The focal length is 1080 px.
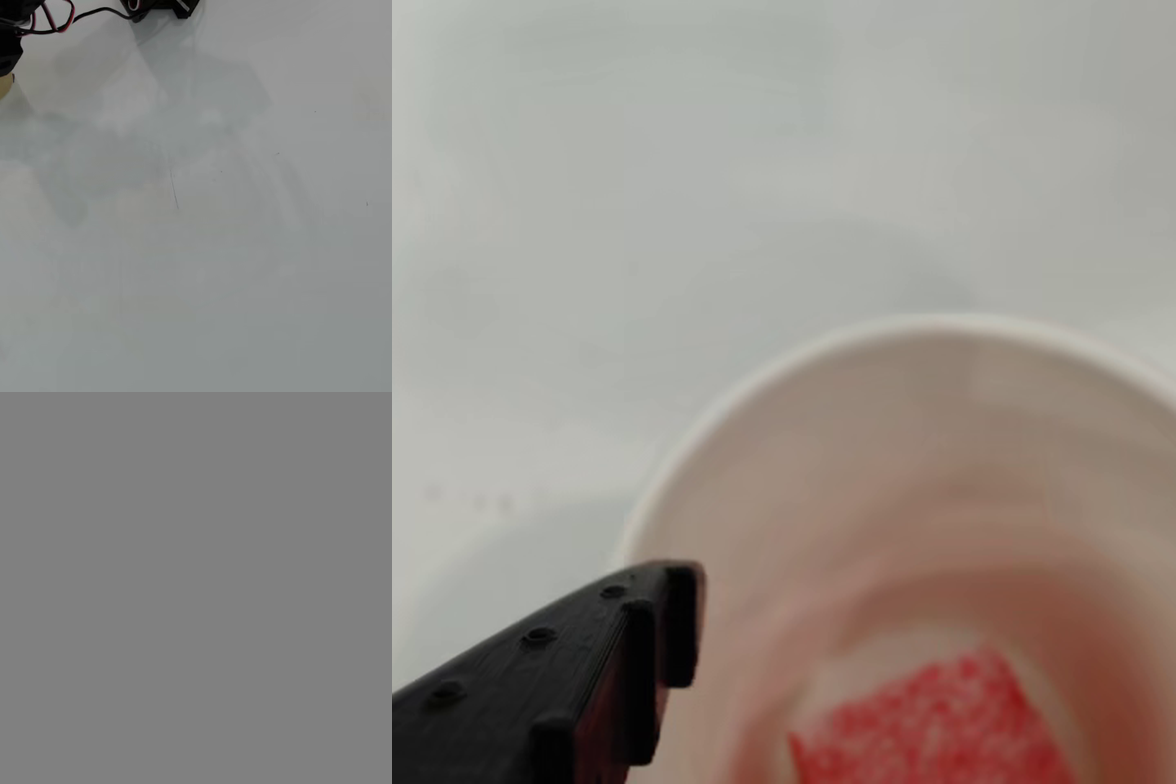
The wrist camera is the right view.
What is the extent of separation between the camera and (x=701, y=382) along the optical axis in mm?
219

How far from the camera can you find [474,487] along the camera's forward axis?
214 millimetres

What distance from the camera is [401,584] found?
205 millimetres

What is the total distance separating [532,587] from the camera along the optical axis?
0.666ft

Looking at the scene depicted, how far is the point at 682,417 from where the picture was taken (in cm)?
21.6

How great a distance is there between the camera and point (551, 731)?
3.16 inches

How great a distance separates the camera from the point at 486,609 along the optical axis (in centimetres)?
20.1

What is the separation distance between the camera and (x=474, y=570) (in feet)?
0.675
